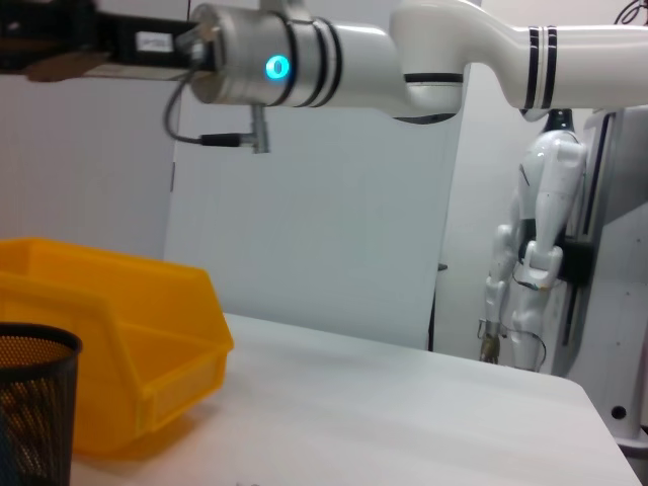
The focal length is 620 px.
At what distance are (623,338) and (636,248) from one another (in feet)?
0.92

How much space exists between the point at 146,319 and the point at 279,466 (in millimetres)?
180

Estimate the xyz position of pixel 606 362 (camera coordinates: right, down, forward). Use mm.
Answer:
(896, 365, 1928)

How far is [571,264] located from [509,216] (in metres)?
0.31

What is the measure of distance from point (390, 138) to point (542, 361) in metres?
1.31

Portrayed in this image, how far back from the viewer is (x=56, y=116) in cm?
64.1

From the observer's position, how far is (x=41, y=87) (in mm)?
610

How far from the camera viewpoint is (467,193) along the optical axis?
2.54m

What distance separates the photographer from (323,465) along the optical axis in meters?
0.47

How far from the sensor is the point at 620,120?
186.2cm

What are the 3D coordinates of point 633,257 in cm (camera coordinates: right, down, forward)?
(95.4, 3.8, 188.3)

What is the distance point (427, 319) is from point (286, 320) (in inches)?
8.02

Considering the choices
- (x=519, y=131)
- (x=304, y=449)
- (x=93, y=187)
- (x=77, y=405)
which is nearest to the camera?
(x=77, y=405)

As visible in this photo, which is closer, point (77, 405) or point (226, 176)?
point (77, 405)

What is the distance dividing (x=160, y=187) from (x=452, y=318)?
1931 mm

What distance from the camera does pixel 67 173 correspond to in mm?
675

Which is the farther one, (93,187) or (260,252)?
(260,252)

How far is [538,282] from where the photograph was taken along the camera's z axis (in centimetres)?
178.6

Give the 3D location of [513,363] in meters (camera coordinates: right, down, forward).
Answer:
(0.600, 0.363, 1.896)

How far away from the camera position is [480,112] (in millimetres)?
2501

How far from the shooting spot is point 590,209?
194.7 cm

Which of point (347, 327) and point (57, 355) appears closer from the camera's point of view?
point (57, 355)

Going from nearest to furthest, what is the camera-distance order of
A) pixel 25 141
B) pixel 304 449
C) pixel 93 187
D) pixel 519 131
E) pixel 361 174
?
pixel 304 449 < pixel 25 141 < pixel 93 187 < pixel 361 174 < pixel 519 131
